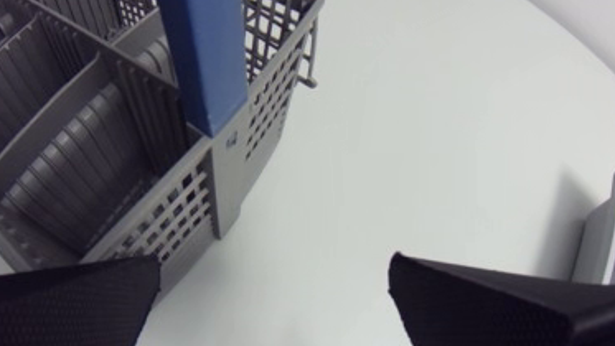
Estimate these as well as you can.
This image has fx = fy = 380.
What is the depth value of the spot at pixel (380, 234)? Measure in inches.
It's roughly 9 in from the lens.
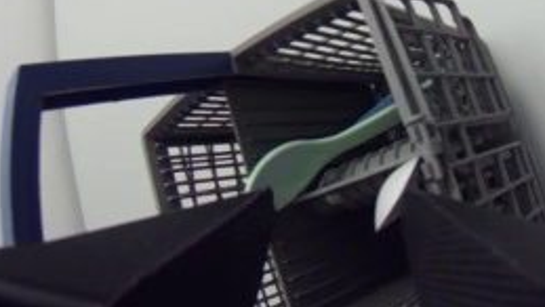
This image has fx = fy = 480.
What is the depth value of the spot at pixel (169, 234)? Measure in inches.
It's roughly 3 in from the lens.
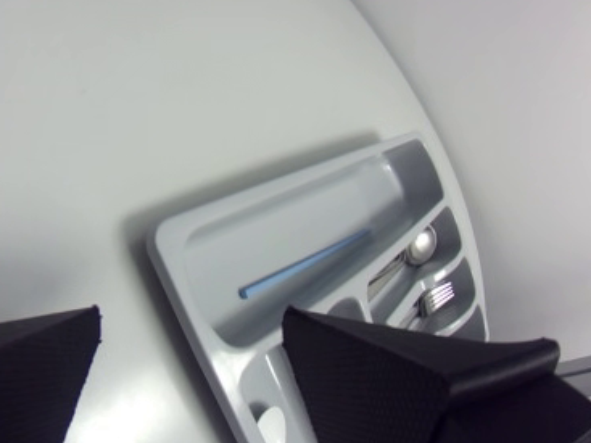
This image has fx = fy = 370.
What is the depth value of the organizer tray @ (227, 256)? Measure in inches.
It's roughly 10 in from the lens.
